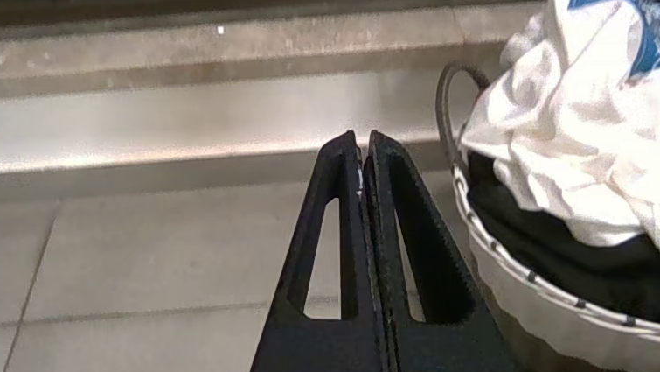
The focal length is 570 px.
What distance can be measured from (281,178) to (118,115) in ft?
0.96

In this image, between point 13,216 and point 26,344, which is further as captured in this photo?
point 13,216

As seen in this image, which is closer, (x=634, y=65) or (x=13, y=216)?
(x=634, y=65)

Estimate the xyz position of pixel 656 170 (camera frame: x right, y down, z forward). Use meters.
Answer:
(0.281, -0.014, 0.498)

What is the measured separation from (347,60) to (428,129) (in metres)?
0.22

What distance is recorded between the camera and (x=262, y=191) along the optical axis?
100.3 cm

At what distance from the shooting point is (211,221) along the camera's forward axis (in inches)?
37.88

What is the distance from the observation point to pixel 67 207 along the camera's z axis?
98.8 cm

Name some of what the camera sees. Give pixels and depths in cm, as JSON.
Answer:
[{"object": "black garment", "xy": [634, 264], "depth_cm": 51.8}]

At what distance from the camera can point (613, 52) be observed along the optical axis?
0.48 m

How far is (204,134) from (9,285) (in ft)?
1.29

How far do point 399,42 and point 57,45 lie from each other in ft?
1.67

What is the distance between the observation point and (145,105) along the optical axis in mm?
884

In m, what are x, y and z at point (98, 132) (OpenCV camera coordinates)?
(-0.386, -0.089, 0.919)

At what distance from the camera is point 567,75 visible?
49.4cm

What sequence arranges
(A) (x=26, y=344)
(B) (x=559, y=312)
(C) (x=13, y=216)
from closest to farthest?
(B) (x=559, y=312) < (A) (x=26, y=344) < (C) (x=13, y=216)

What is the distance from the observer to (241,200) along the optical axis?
992mm

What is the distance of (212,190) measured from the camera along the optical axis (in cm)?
100.9
